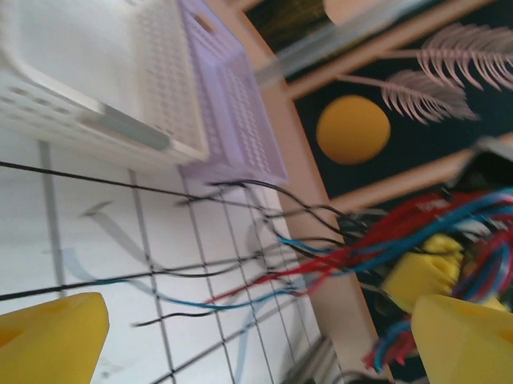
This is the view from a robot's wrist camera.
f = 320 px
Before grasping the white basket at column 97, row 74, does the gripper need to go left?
Yes.
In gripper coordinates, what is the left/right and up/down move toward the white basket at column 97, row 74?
Left: 0.187 m; up: 0.035 m.
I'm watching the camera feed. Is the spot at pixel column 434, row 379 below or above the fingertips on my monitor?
Below.
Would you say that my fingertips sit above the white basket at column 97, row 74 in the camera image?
No.
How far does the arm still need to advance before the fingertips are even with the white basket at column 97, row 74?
About 0.320 m.
